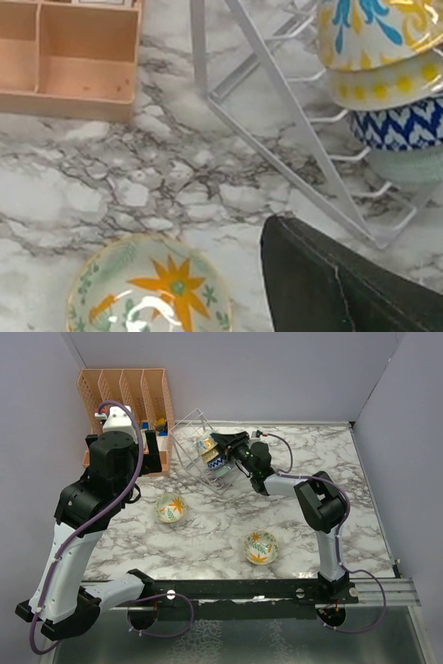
**Question:** Which sits further from the lens, pixel column 394, row 100 or the table near column 62, row 174?
**Answer:** The table near column 62, row 174.

**Question:** The rack near column 196, row 21 — depth, in cm?
**Answer:** Approximately 51.0 cm.

**Question:** Tell me the distance from the camera to the leaf bowl near column 149, row 320. I need it in cm.
**Answer:** Approximately 52.7 cm.

**Question:** Report the depth value at pixel column 287, row 195. I need it in cm.
**Answer:** Approximately 59.1 cm.

